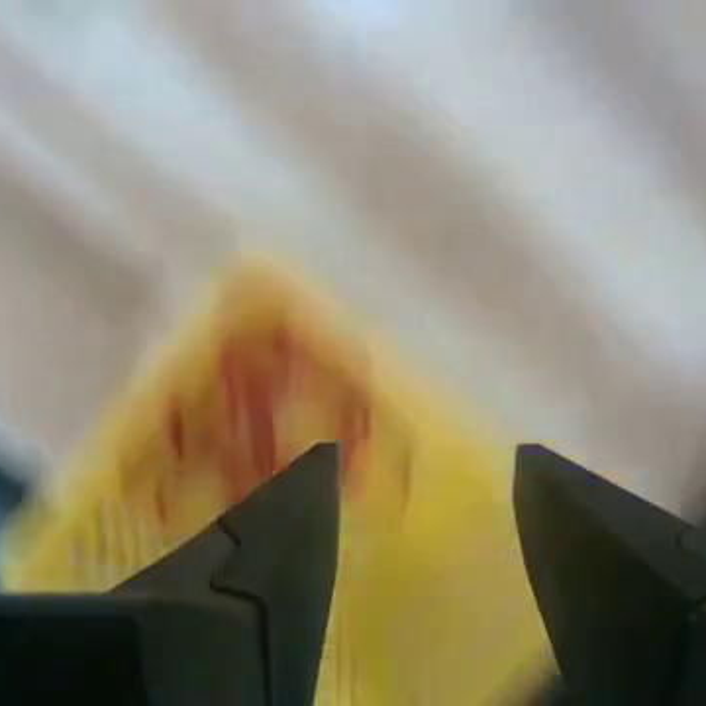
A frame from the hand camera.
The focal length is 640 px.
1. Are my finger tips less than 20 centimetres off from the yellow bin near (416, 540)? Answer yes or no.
yes
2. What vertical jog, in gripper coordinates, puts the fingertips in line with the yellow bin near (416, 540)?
down: 10.1 centimetres
